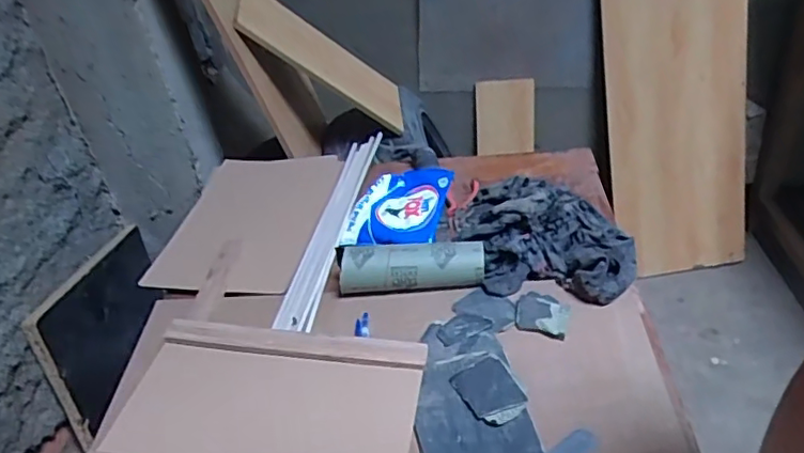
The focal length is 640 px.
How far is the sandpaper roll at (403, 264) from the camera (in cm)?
77.3
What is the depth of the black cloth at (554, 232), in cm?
81.0
